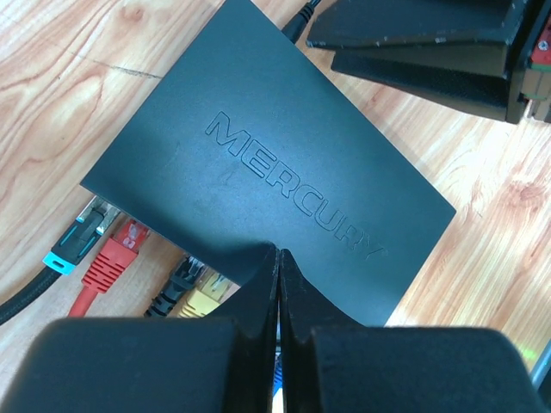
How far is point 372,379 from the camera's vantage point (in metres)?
0.030

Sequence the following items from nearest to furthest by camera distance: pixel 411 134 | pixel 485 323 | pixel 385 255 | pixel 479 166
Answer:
pixel 385 255, pixel 411 134, pixel 479 166, pixel 485 323

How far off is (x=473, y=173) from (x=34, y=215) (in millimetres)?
250

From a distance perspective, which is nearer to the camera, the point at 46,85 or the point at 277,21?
the point at 46,85

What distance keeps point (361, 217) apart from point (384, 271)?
0.109 feet

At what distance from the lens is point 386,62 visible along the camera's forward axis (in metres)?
0.152

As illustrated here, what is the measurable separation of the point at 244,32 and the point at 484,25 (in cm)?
8.6

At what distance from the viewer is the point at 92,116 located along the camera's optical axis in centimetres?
14.2

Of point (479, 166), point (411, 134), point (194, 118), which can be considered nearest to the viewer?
point (194, 118)

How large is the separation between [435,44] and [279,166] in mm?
74

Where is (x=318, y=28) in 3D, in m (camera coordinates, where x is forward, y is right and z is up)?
(0.138, 0.016, 0.075)

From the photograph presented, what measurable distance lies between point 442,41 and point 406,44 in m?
0.013

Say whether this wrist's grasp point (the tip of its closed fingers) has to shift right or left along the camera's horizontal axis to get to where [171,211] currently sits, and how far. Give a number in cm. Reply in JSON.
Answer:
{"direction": "left", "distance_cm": 4.3}

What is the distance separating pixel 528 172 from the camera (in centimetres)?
24.3

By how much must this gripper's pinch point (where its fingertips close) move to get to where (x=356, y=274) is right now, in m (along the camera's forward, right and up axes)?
(0.021, 0.039, -0.012)

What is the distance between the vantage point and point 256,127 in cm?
14.3

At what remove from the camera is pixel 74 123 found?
5.53 inches

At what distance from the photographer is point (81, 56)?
0.138m

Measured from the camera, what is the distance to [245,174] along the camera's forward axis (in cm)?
14.3

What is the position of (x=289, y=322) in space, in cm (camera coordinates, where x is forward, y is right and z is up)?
(7.1, 0.2, -2.4)

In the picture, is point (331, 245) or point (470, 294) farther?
point (470, 294)

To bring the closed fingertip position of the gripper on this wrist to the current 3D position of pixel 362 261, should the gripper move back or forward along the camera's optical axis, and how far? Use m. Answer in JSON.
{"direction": "forward", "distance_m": 0.021}

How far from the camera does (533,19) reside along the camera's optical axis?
97 mm

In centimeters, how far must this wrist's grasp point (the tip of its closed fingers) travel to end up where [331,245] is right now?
2.9

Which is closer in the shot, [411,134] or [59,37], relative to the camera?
[59,37]

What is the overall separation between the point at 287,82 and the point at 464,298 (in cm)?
19.5

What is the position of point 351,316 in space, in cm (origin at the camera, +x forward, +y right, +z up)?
(17.1, 3.6, -5.5)
